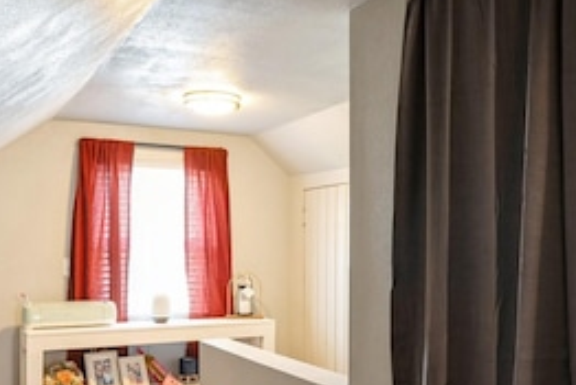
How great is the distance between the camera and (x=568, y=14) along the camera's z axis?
1.34 m

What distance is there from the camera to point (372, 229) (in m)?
1.99

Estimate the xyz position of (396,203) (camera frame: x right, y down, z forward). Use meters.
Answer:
(0.31, 0.04, 1.82)

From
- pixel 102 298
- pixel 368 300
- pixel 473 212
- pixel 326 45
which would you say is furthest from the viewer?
pixel 102 298

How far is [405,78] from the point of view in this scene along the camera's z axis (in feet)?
6.01

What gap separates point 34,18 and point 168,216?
3352 millimetres

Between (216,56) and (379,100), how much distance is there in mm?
988

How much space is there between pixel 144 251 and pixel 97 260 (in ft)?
1.18

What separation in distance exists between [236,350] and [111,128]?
1.98 meters

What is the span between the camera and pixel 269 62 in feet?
9.37

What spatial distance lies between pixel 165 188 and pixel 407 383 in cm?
303

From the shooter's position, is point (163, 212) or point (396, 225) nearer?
point (396, 225)

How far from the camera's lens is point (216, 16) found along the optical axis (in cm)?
230

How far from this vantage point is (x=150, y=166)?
446 centimetres

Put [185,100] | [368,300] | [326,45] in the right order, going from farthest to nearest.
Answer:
1. [185,100]
2. [326,45]
3. [368,300]

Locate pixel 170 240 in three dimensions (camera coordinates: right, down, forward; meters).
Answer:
(-0.79, 0.35, 4.48)

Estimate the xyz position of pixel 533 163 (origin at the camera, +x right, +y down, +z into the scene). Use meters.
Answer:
(0.53, -0.06, 1.36)

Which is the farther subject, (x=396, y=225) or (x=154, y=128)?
(x=154, y=128)

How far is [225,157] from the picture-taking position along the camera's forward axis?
180 inches

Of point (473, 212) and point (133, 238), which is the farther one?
point (133, 238)

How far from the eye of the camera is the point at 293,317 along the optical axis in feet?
15.7

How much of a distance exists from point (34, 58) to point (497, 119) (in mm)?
1087

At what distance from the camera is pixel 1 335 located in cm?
394
